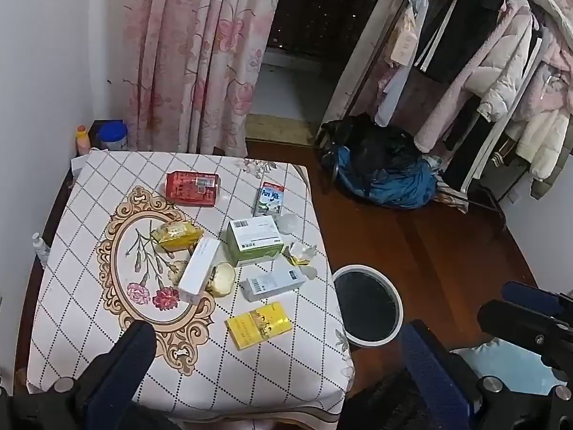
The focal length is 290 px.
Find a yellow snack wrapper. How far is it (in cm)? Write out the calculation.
Location: (265, 322)
Edges: (253, 310), (265, 340)
Span in the image = √((265 − 253)² + (340 − 310)²) = 32 px
Physical span ≈ 5.3 cm
Distance from the camera = focal length × physical span / span in the image = 290 × 5.3 / 32 = 48.0 cm
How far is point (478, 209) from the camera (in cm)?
177.8
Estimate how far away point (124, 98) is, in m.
0.97
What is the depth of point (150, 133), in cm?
111.2
